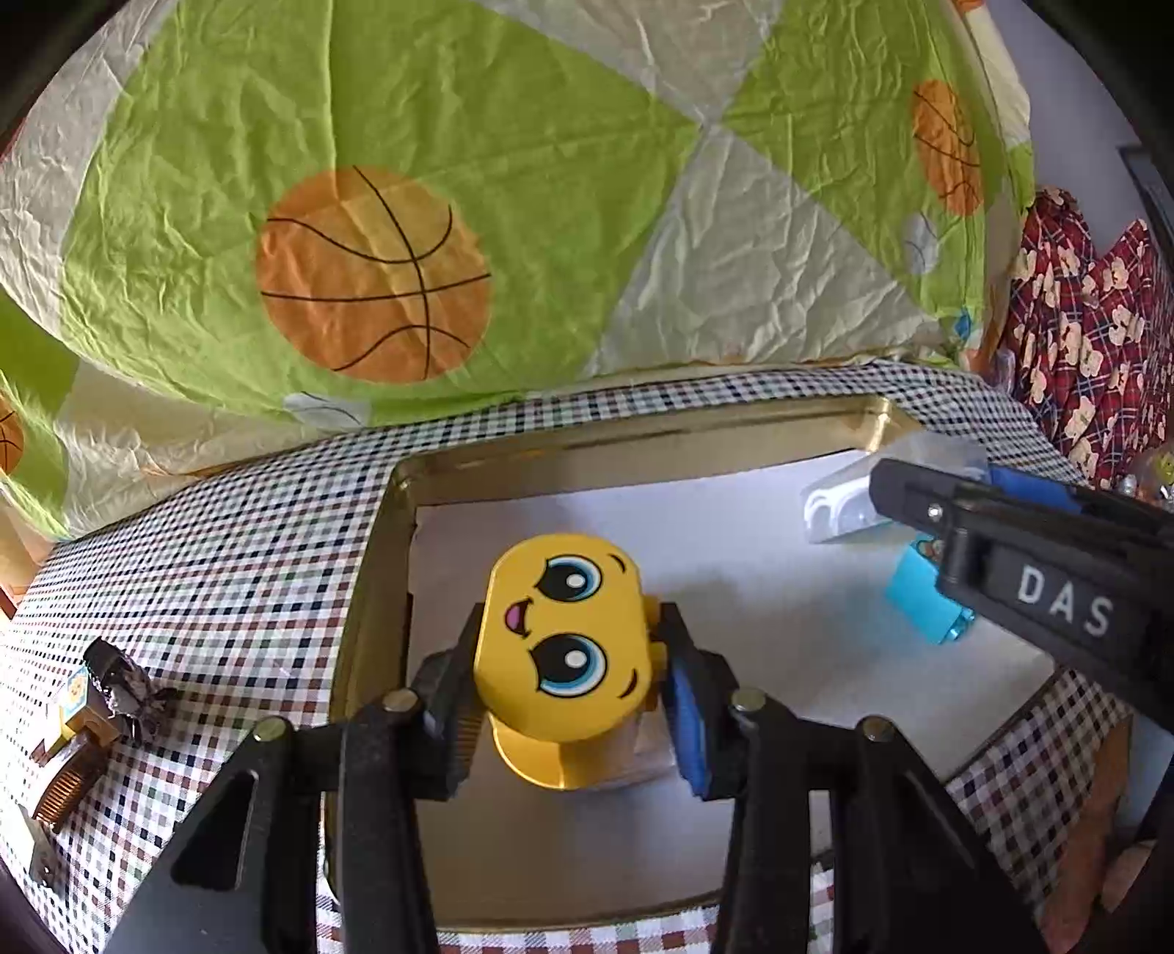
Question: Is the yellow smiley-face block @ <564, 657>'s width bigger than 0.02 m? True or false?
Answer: True

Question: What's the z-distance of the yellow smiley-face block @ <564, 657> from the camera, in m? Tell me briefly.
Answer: Looking through the camera, the yellow smiley-face block @ <564, 657> is about 0.092 m away.

